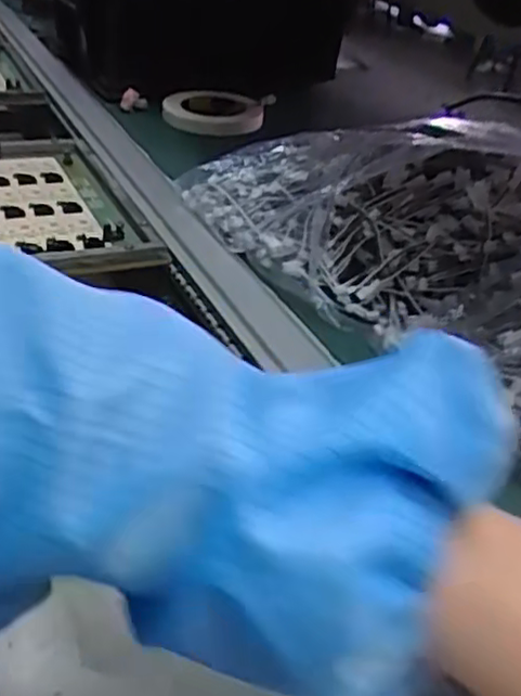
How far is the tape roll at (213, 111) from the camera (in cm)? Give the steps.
Edge pixels: (162, 110), (263, 117)
Actual size: about 12.9 cm
Apparent size = sqrt((263 - 162)^2 + (117 - 110)^2) = 101 px
Focal length: about 710 px
Depth = focal length * actual size / apparent size = 710 * 12.9 / 101 = 90.7 cm
